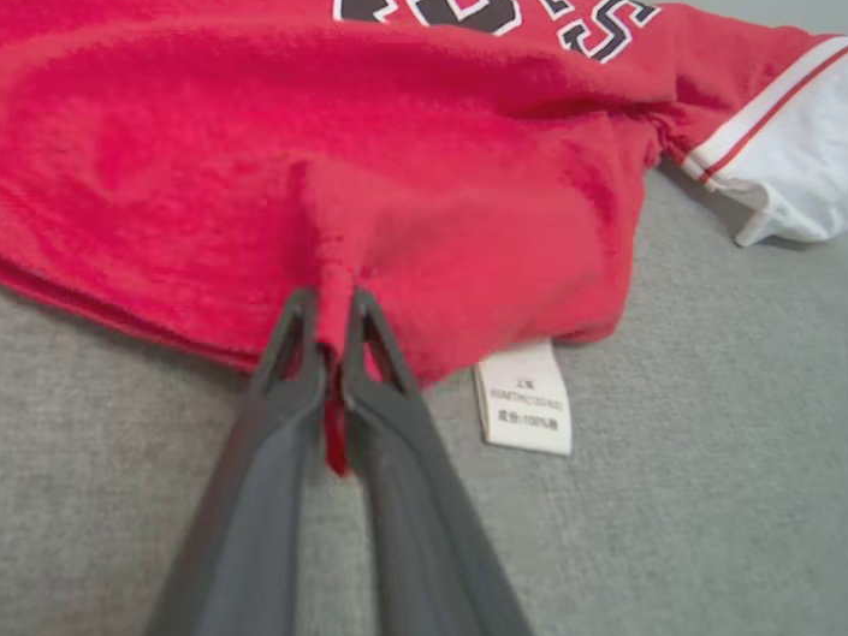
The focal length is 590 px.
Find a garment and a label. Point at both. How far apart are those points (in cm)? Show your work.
Garment: pixel (159, 52), depth ≈ 14.3 cm
Label: pixel (522, 394), depth ≈ 14.6 cm
Gap across the image ≈ 12.3 cm
Depth gap = 14.6 - 14.3 = 0.3 cm
Distance = sqrt(gap across the image^2 + depth gap^2) = sqrt(12.3^2 + 0.3^2) = 12.3 cm
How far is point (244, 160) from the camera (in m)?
0.144
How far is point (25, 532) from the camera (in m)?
0.089
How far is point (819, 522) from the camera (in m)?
0.181
